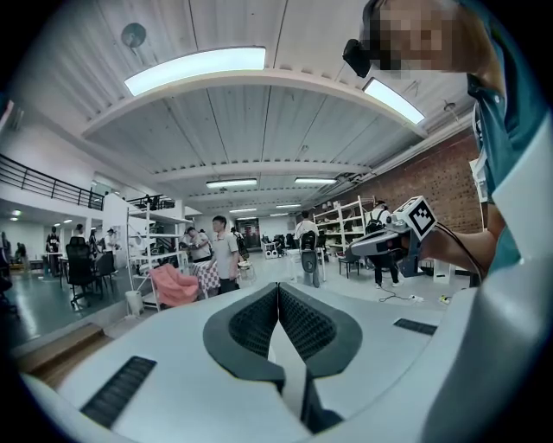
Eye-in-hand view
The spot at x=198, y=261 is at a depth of 3.49 m.
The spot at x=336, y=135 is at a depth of 2.57 m.
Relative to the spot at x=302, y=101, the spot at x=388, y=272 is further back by 1.13 m.
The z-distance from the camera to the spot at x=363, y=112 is 1.81 m.
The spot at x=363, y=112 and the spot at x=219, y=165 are 3.56 m apart.
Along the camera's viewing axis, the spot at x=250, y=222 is 7.18 m out.
